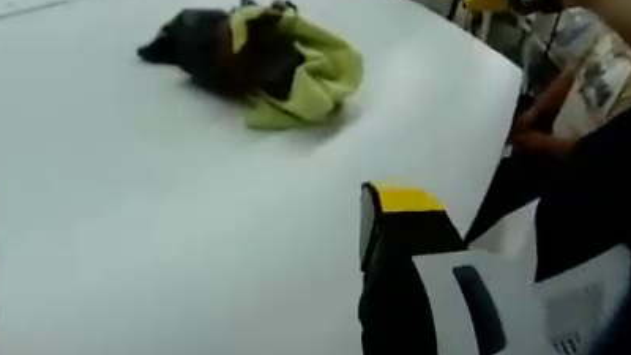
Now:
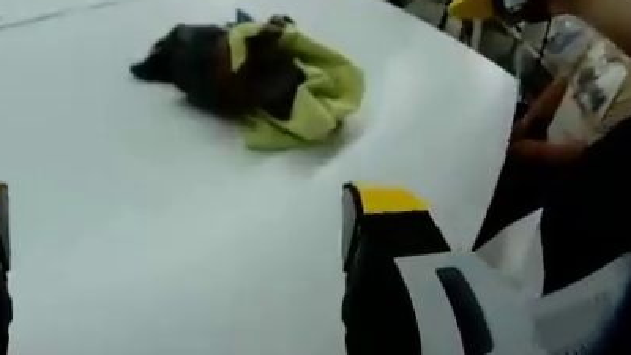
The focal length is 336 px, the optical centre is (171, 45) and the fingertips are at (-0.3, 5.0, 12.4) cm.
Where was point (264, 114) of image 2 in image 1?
[263, 94]
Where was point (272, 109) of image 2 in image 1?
[271, 90]
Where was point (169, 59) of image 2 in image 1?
[175, 42]
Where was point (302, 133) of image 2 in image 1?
[300, 113]
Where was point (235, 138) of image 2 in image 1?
[236, 117]
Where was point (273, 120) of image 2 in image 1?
[272, 100]
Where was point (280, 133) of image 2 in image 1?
[279, 113]
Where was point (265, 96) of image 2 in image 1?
[265, 77]
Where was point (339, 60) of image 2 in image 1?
[338, 44]
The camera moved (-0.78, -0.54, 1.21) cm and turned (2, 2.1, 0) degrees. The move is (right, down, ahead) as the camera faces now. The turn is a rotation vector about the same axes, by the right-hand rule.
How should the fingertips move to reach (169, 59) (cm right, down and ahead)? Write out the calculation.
In image 1: (175, 42)
Lens distortion: small
With the camera's turn undone = (175, 42) rotated by (-2, -2.1, 0) degrees = (163, 54)
Parallax in x = 163 − 169 = -6 px, too small to triangulate
Depth by eye ≈ 36.0 cm
Right of the camera = (x − centre x) × depth ÷ focal length = (169 − 171) × 36.0 ÷ 336 = -0.2 cm
Down from the camera = (y − centre y) × depth ÷ focal length = (59 − 45) × 36.0 ÷ 336 = 1.5 cm
Offset = (right, down, depth) − fingertips = (-0.2, 1.5, 36.0) − (-0.3, 5.0, 12.4) = (0.1, -3.5, 23.6) cm
Is that point where the fingertips would close? no
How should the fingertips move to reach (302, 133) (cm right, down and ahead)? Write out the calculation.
In image 1: (300, 113)
Lens distortion: noticeable, but triangulation still works here
With the camera's turn undone = (300, 113) rotated by (-2, -2.1, 0) degrees = (287, 124)
Parallax in x = 287 − 302 = -15 px
Pixels from centre = 287 − 171 = 116 px
Depth = (focal length × move right − pixels from centre × move ahead) ÷ parallax = (336 × (-0.78) − 116 × 1.21) ÷ (-15) = (-262.08 − 140.36) ÷ (-15) = -402.44 ÷ (-15) = 26.8 cm
Right of the camera ≈ 11.2 cm
Down from the camera ≈ 7.6 cm
Offset = (right, down, depth) − fingertips = (11.2, 7.6, 26.8) − (-0.3, 5.0, 12.4) = (11.5, 2.6, 14.4) cm
Is that point where the fingertips would close? no
